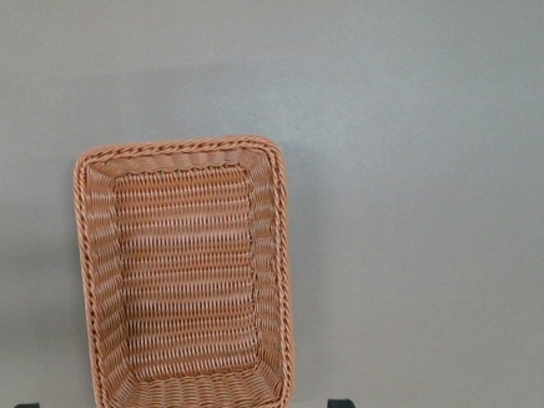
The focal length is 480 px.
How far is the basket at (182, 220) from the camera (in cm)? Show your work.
Actual size ≈ 24.0 cm
Edge pixels: (85, 288), (288, 273)
Apparent size = √((288 − 85)² + (288 − 273)²) = 204 px
Depth = focal length × actual size / apparent size = 480 × 24.0 / 204 = 56.5 cm
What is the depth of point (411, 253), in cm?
62.7
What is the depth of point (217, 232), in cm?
62.0
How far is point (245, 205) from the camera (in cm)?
61.5
